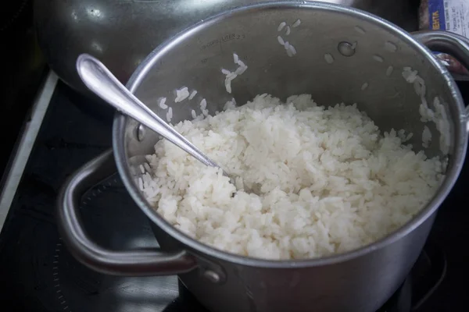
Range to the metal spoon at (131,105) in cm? around 49 cm
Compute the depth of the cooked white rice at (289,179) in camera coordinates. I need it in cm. around 54 cm
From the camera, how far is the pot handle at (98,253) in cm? around 44 cm
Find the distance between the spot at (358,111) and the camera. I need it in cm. around 59 cm
